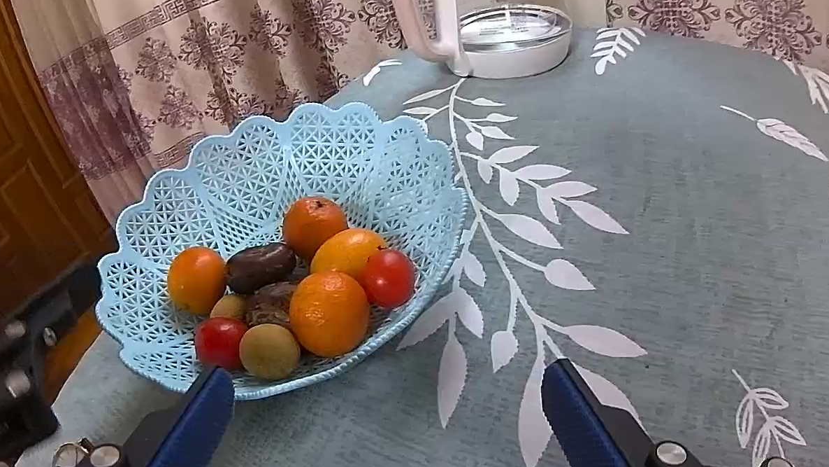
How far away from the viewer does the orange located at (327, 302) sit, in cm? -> Estimated at 18.5 centimeters.
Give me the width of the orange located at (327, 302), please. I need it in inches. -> It's about 1.4 inches across.
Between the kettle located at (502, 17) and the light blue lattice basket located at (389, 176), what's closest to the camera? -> Closer: the light blue lattice basket
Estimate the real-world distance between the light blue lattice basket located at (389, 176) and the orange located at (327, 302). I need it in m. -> Estimated: 0.119 meters.
